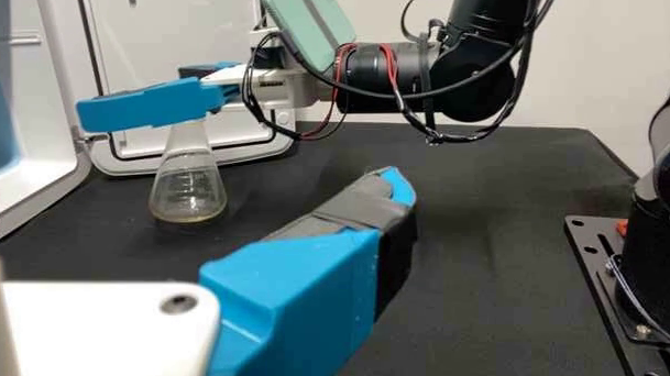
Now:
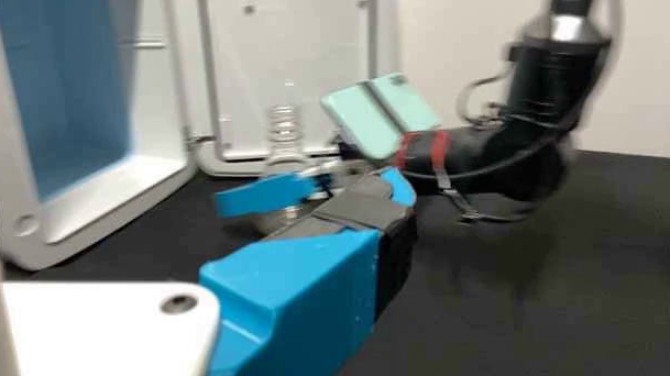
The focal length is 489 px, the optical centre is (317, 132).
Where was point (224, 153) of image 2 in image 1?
[120, 151]
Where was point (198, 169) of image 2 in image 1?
[92, 169]
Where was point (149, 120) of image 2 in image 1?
[32, 121]
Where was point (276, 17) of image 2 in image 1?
[162, 7]
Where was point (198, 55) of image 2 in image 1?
[80, 50]
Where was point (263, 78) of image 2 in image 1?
[154, 71]
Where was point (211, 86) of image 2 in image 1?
[98, 82]
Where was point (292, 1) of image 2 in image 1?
out of view
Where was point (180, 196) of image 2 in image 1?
[72, 198]
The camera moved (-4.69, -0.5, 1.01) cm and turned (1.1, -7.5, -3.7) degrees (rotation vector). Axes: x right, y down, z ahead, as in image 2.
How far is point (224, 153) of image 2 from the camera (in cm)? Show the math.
Match in image 1: (120, 151)
Lens distortion: small
With the camera's turn undone = (120, 151) rotated by (-1.1, 7.5, 3.7) degrees = (190, 149)
Parallax in x = 190 - 224 = -34 px
Pixels from centre = 190 - 317 = -127 px
Depth = (focal length · move right - pixels from centre · move ahead) / parallax = (489 · (-4.69) - (-127) · 1.01) / (-34) = (-2293.41 - (-128.27)) / (-34) = -2165.14 / (-34) = 63.7 cm
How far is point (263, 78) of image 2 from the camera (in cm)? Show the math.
Match in image 1: (154, 71)
Lens distortion: small
With the camera's turn undone = (154, 71) rotated by (-1.1, 7.5, 3.7) degrees = (227, 74)
Parallax in x = 227 - 263 = -36 px
Pixels from centre = 227 - 317 = -90 px
Depth = (focal length · move right - pixels from centre · move ahead) / parallax = (489 · (-4.69) - (-90) · 1.01) / (-36) = (-2293.41 - (-90.9)) / (-36) = -2202.51 / (-36) = 61.2 cm
